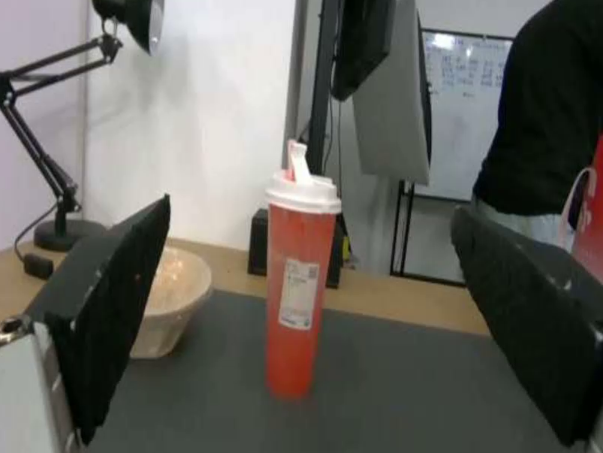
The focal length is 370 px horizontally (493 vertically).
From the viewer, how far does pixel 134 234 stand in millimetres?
105

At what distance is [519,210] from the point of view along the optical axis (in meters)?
1.298

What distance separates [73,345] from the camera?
7.9 centimetres

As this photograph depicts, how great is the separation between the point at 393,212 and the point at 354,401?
279.7 cm

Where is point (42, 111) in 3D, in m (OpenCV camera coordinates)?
(-0.668, -0.222, 0.887)

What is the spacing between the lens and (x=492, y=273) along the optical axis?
109 mm

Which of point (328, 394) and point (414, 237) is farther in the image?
point (414, 237)

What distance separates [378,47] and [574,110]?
2.564 feet

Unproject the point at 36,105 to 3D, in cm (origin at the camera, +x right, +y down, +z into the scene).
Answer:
(-68.2, -23.3, 88.3)

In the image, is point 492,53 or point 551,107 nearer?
point 551,107

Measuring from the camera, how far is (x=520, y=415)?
470mm

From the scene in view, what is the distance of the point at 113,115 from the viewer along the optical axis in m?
0.928

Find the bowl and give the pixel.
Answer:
[172,304]

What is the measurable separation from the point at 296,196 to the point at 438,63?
2751 millimetres

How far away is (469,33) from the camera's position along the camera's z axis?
9.036ft

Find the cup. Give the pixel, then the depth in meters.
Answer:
(300, 287), 0.401 meters

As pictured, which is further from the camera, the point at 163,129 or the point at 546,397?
the point at 163,129

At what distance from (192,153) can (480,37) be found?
8.489 feet

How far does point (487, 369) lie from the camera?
561 millimetres
